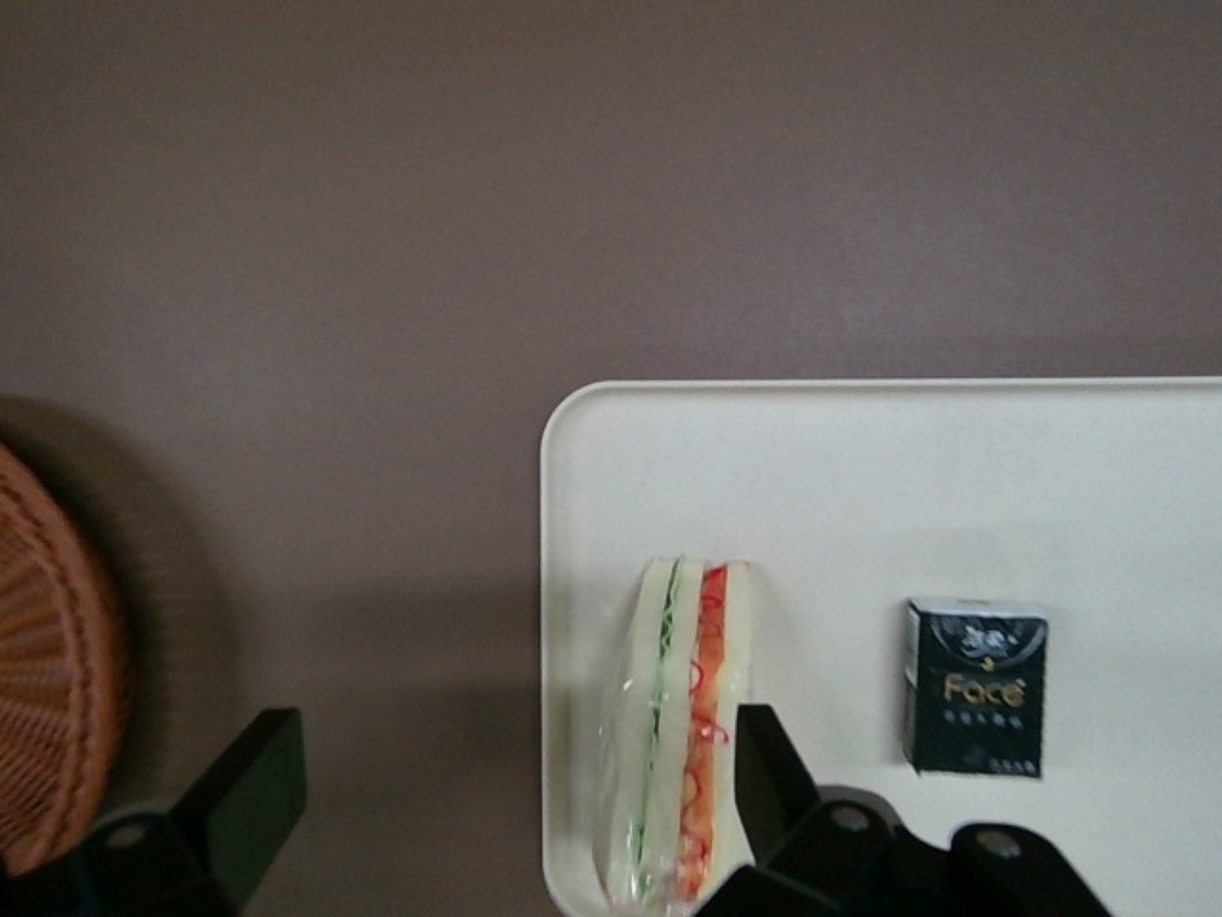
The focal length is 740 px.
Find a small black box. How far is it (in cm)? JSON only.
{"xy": [974, 667], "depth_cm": 31.4}
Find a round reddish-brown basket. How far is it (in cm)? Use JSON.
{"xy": [44, 553], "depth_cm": 33.8}
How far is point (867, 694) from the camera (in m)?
0.35
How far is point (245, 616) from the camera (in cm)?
38.4
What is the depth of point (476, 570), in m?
0.37
